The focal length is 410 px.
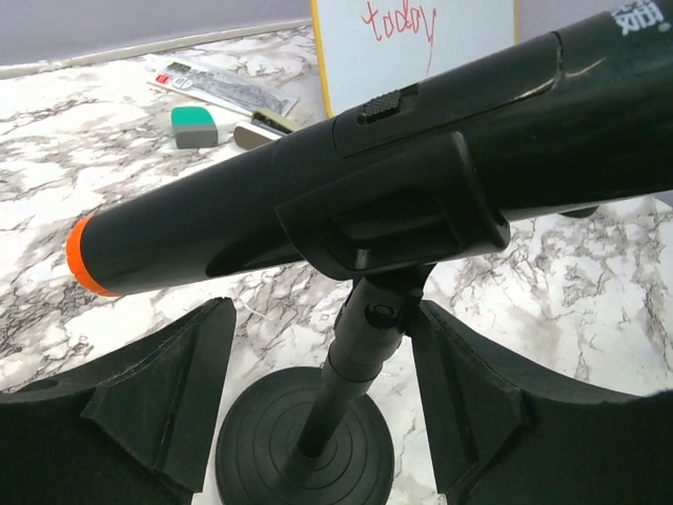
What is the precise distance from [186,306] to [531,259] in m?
0.35

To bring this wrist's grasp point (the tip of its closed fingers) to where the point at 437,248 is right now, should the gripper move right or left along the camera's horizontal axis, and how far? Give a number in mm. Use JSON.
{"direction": "right", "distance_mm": 29}

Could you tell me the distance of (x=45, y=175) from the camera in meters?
0.37

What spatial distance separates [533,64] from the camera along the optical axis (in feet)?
0.25

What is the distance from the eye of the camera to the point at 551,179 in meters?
0.08

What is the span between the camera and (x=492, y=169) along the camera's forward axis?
8.0cm

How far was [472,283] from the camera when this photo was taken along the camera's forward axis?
0.40 meters

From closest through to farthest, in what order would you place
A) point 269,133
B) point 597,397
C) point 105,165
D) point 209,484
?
1. point 597,397
2. point 209,484
3. point 105,165
4. point 269,133

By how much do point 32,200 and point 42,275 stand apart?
0.09 m

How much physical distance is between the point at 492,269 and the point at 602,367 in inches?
5.08

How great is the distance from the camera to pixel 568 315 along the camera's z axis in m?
0.40

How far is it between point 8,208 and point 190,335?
33.6 centimetres

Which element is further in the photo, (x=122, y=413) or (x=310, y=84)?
(x=310, y=84)

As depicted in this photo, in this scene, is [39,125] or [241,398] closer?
[241,398]

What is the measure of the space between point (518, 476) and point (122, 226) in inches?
4.76

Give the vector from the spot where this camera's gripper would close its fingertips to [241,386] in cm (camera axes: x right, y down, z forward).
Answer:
(-6.2, 7.0, 13.5)

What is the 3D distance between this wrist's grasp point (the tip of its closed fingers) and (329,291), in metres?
0.21

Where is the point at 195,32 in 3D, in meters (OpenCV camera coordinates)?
(-0.220, -0.342, 0.620)

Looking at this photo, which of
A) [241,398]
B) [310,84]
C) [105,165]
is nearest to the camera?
[241,398]

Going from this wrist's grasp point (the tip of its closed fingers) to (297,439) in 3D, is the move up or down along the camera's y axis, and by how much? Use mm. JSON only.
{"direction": "down", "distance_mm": 94}

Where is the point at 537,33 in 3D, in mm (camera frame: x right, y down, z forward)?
(305, -346, 629)

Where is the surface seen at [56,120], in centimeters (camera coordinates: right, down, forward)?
(-29.4, -14.2, 42.2)

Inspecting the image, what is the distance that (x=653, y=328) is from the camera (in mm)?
415

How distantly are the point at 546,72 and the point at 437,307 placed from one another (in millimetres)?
76

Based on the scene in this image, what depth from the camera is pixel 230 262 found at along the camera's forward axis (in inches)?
4.57

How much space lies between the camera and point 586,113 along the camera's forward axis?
0.07 m
